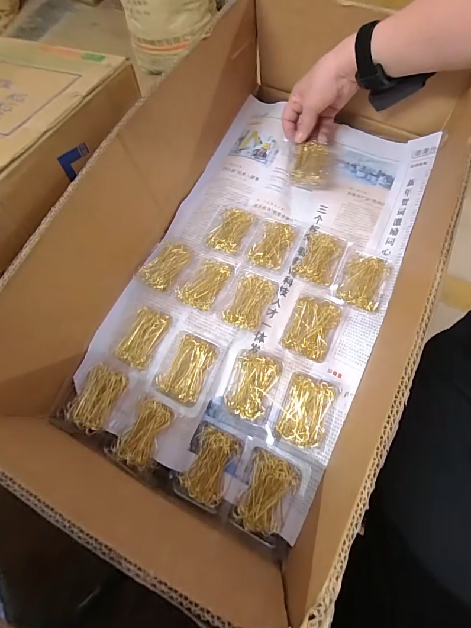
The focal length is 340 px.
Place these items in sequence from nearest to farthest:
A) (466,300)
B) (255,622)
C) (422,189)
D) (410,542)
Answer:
(255,622) → (410,542) → (422,189) → (466,300)

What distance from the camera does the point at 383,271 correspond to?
41.3cm

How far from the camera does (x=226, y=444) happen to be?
0.391m

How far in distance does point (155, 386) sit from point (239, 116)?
44.7 centimetres

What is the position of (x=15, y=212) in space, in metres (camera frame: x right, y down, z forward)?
(-0.243, -0.119, 0.386)

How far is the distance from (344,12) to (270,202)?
0.835ft

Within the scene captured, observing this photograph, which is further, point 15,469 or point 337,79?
point 337,79

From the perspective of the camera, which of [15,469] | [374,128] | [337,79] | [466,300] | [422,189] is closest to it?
[15,469]

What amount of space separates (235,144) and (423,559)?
569 millimetres

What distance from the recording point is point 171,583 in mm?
234

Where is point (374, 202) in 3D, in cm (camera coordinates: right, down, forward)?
(20.6, -16.8, 45.8)

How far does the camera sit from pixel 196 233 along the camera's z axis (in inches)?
19.35

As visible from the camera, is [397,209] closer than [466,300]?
Yes

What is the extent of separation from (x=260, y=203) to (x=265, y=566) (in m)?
0.424

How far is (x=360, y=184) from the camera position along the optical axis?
472 mm

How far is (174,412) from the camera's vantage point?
0.406 meters

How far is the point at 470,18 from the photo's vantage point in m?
0.257

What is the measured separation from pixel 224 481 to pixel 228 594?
15.5cm

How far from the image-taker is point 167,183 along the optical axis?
46.0 centimetres

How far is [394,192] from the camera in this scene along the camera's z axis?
45.4 cm

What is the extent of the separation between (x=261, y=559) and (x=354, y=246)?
36.6 centimetres

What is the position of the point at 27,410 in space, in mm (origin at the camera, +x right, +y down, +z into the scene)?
(-215, 95, 389)

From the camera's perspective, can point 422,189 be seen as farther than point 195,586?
Yes
